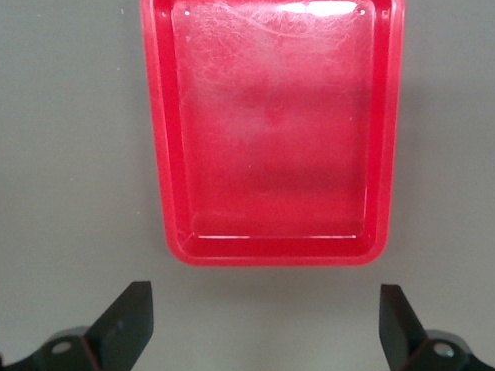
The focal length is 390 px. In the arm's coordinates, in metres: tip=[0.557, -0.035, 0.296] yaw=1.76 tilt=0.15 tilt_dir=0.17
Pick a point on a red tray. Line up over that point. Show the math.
Red tray: at (162, 109)
Spot straight below the gripper: (284, 135)
Error right in the picture ≈ -0.129 m
Error up in the picture ≈ 0.037 m
Picture right, in the arm's axes = (cos(yaw), sin(yaw)) = (cos(1.76), sin(1.76)) = (-0.188, 0.982)
Picture up, in the arm's axes = (-sin(yaw), cos(yaw)) = (-0.982, -0.188)
Move = error right × picture right + error up × picture up = -0.129 × (-0.188, 0.982) + 0.037 × (-0.982, -0.188) = (-0.012, -0.134) m
Target = tip + move = (0.557, -0.035) + (-0.012, -0.134) = (0.545, -0.169) m
Distance to move = √((-0.012)² + (-0.134)²) = 0.135 m
Already lined up (within 0.02 m)? 0.135 ≥ 0.02, so no
